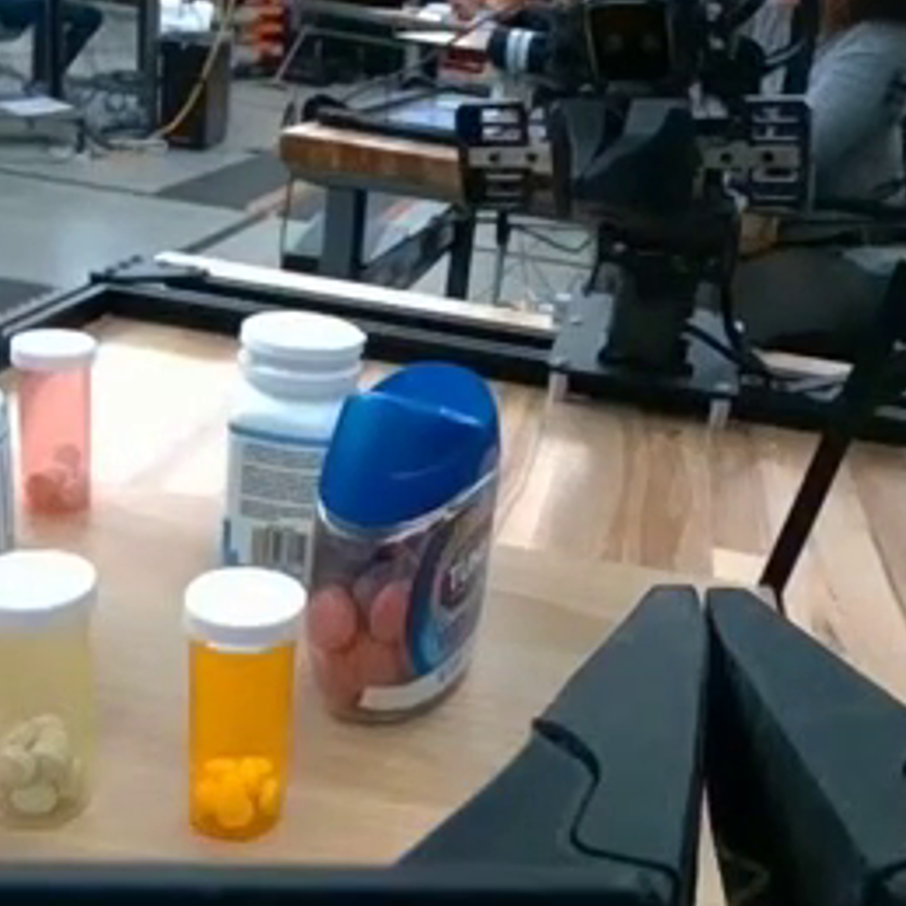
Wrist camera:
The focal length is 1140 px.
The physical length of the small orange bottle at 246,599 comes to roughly 6.4 centimeters.
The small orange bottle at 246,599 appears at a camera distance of 25.6 centimeters.
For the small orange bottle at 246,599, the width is 2.2 centimeters.
